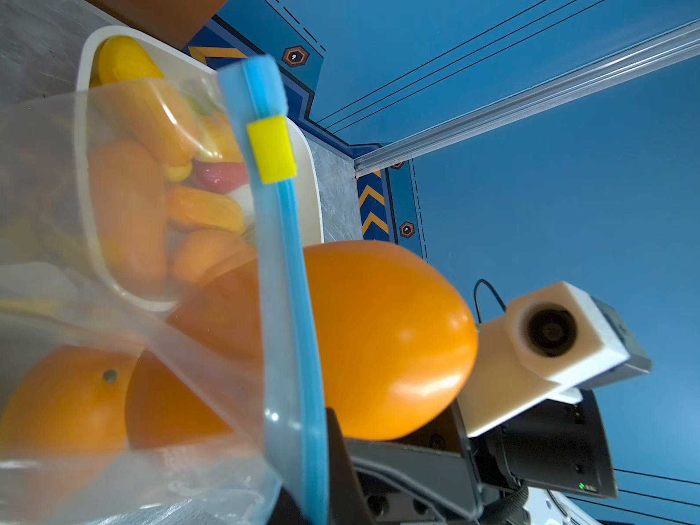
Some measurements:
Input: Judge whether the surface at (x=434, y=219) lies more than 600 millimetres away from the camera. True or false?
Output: true
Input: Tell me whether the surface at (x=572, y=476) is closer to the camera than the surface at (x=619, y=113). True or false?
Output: true
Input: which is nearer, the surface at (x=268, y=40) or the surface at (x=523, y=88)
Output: the surface at (x=268, y=40)
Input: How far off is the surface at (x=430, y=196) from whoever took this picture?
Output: around 857 millimetres
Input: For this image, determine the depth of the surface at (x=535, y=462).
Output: around 189 millimetres
